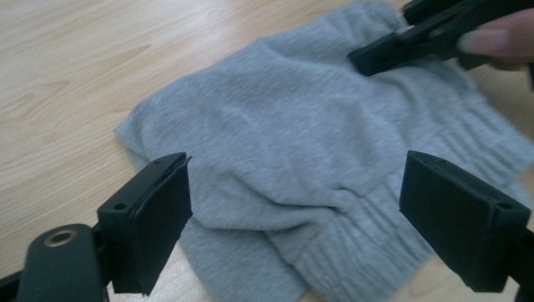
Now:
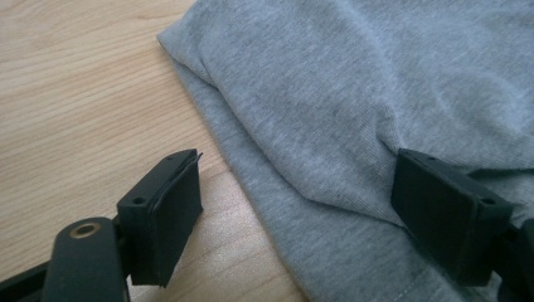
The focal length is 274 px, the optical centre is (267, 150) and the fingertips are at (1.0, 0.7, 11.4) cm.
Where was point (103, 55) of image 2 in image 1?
[93, 142]
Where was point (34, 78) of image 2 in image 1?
[48, 164]
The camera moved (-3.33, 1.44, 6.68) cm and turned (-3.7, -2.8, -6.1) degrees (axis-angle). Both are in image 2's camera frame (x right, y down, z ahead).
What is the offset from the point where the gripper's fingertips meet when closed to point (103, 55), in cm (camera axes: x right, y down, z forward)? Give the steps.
Match in image 1: (93, 142)
Lens distortion: small
With the camera's turn undone = (93, 142) rotated by (3.7, 2.8, 6.1) degrees = (113, 107)
Parallax in y = 107 - 55 = 52 px
Pixels from centre = 107 - 150 = -43 px
Depth = (focal length × move down - pixels from centre × move ahead) / parallax = (274 × 1.44 - (-43) × 6.68) / 52 = (394.56 - (-287.24)) / 52 = 681.8 / 52 = 13.1 cm
Right of the camera = (x - centre x) × depth / focal length = (103 - 267) × 13.1 / 274 = -7.8 cm
Down from the camera = (y - centre y) × depth / focal length = (55 - 150) × 13.1 / 274 = -4.5 cm
From the fingertips = (right, down, depth) - fingertips = (-7.8, -4.5, 13.1) - (1.0, 0.7, 11.4) = (-8.8, -5.2, 1.7) cm
If I closed now, would that point be between the fingertips? no
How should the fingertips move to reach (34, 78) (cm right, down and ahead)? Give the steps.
Match in image 1: (48, 164)
Lens distortion: small
With the camera's turn undone = (48, 164) rotated by (3.7, 2.8, 6.1) degrees = (70, 124)
Parallax in y = 124 - 78 = 46 px
Pixels from centre = 124 - 150 = -26 px
Depth = (focal length × move down - pixels from centre × move ahead) / parallax = (274 × 1.44 - (-26) × 6.68) / 46 = (394.56 - (-173.68)) / 46 = 568.24 / 46 = 12.4 cm
Right of the camera ≈ -10.7 cm
Down from the camera ≈ -3.3 cm
From the fingertips = (right, down, depth) - fingertips = (-10.7, -3.3, 12.4) - (1.0, 0.7, 11.4) = (-11.7, -4.0, 1.0) cm
If I closed now, would that point be between the fingertips? no
